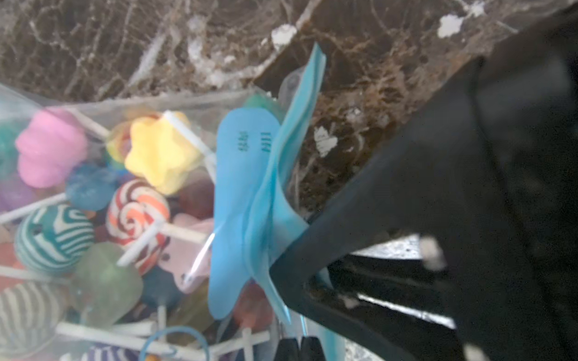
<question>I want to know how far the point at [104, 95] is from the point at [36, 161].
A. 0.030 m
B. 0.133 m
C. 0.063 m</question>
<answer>A.</answer>
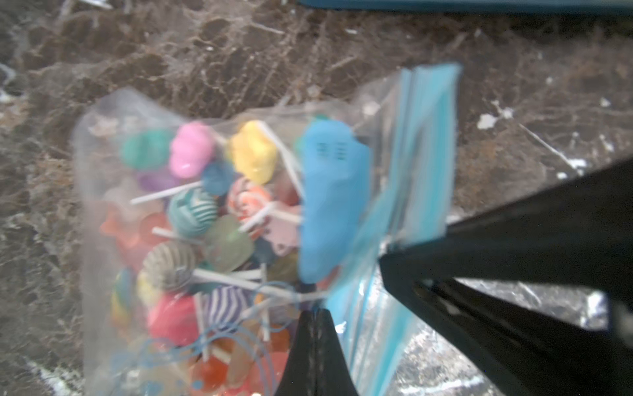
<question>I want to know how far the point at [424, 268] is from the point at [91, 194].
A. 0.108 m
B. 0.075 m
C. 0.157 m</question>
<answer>C.</answer>
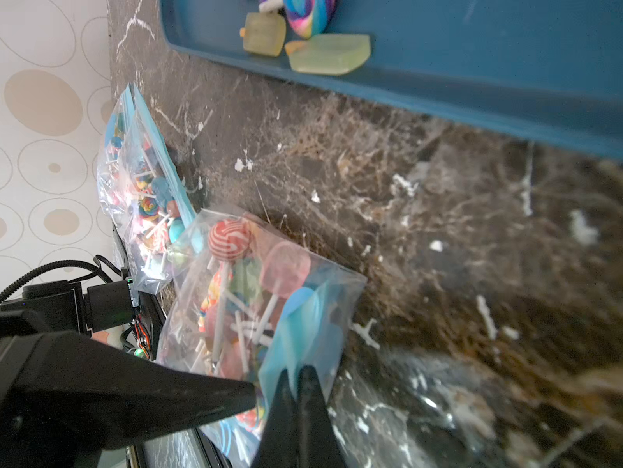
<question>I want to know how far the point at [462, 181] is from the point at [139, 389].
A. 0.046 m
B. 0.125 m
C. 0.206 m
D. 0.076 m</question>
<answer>B.</answer>
